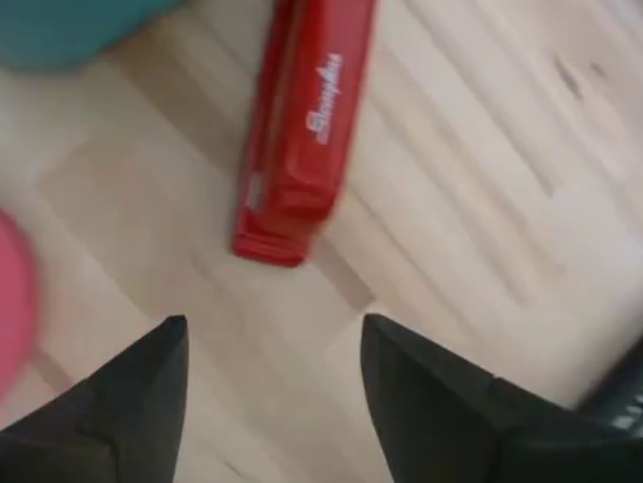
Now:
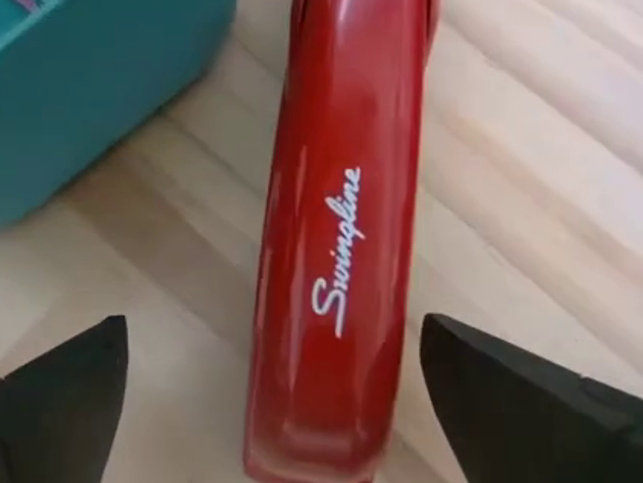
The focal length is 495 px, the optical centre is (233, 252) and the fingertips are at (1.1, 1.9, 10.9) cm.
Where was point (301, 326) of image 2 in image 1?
[298, 135]
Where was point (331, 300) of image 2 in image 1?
[317, 124]
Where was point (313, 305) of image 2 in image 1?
[306, 124]
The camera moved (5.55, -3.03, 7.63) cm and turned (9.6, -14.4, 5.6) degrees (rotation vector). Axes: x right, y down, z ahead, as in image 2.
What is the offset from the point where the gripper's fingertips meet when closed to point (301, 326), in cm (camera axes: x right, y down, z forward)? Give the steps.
Same point in image 1: (298, 135)
Lens distortion: small
With the camera's turn undone = (298, 135) rotated by (-9.6, 14.4, -5.6) degrees = (420, 203)
Disparity in y = 203 - 326 = -123 px
Pixels from centre = 203 - 252 = -49 px
Depth = (focal length * move down - pixels from centre * move ahead) / disparity = (495 * (-3.03) - (-49) * 7.63) / (-123) = (-1499.85 - (-373.87)) / (-123) = -1125.98 / (-123) = 9.2 cm
Right of the camera = (x - centre x) * depth / focal length = (301 - 233) * 9.2 / 495 = 1.3 cm
Down from the camera = (y - centre y) * depth / focal length = (326 - 252) * 9.2 / 495 = 1.4 cm
Offset = (right, down, depth) - fingertips = (1.3, 1.4, 9.2) - (1.1, 1.9, 10.9) = (0.2, -0.5, -1.7) cm
If I closed now, would that point be between the fingertips? maybe
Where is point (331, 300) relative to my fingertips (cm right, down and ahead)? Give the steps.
Same point in image 1: (317, 124)
Lens distortion: small
With the camera's turn undone = (317, 124) rotated by (-9.6, 14.4, -5.6) degrees = (439, 190)
Disparity in y = 190 - 300 = -110 px
Pixels from centre = 190 - 252 = -62 px
Depth = (focal length * move down - pixels from centre * move ahead) / disparity = (495 * (-3.03) - (-62) * 7.63) / (-110) = (-1499.85 - (-473.06)) / (-110) = -1026.79 / (-110) = 9.3 cm
Right of the camera = (x - centre x) * depth / focal length = (331 - 233) * 9.3 / 495 = 1.8 cm
Down from the camera = (y - centre y) * depth / focal length = (300 - 252) * 9.3 / 495 = 0.9 cm
Offset = (right, down, depth) - fingertips = (1.8, 0.9, 9.3) - (1.1, 1.9, 10.9) = (0.7, -1.0, -1.6) cm
If I closed now, would that point be between the fingertips? maybe
